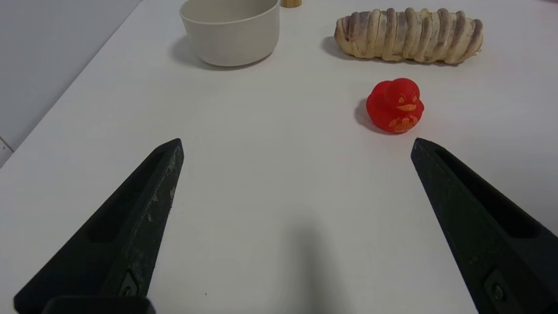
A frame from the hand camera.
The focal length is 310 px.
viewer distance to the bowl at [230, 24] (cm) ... 30
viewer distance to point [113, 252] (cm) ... 7
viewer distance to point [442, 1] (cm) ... 44
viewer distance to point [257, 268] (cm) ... 19
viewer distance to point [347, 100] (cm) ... 30
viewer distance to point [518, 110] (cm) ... 27
